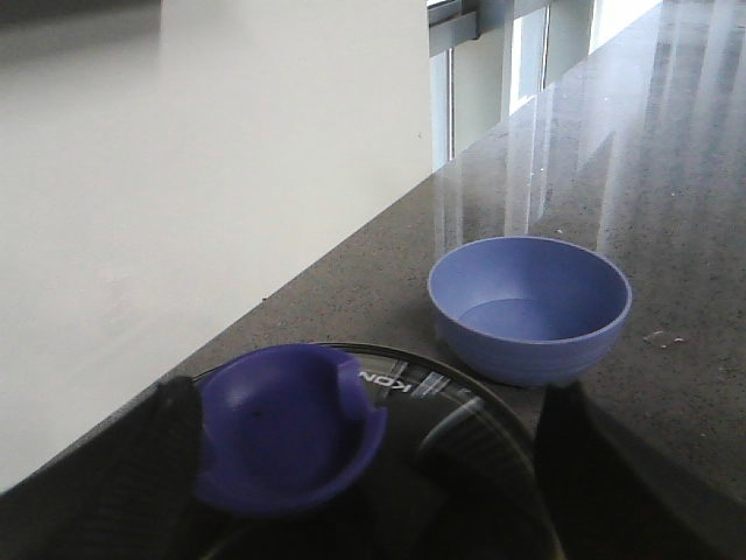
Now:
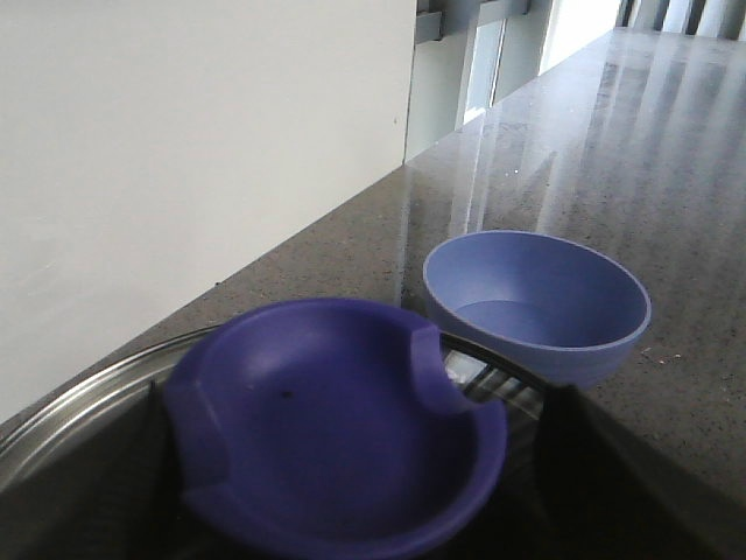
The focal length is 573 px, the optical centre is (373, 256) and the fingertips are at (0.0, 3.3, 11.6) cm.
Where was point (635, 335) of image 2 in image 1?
[612, 325]
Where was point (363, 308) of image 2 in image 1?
[308, 351]
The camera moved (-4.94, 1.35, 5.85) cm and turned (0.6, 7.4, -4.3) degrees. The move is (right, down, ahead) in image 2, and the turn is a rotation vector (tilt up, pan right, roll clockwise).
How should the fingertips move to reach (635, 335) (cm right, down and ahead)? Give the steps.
Same point in image 1: (612, 325)
Lens distortion: small
Corrected for the turn = (612, 325) rotated by (-0.6, -7.4, 4.3) degrees = (524, 342)
Parallax in x = 524 - 635 = -111 px
Pixels from centre = 524 - 373 = 151 px
Depth = (focal length * move right - pixels from centre * move ahead) / parallax = (573 * (-4.94) - 151 * 5.85) / (-111) = (-2830.62 - 883.35) / (-111) = -3713.97 / (-111) = 33.5 cm
Right of the camera ≈ 15.1 cm
Down from the camera ≈ 4.5 cm
Offset = (right, down, depth) - fingertips = (15.1, 4.5, 33.5) - (0.0, 3.3, 11.6) = (15.1, 1.2, 21.9) cm
Between the fingers? no
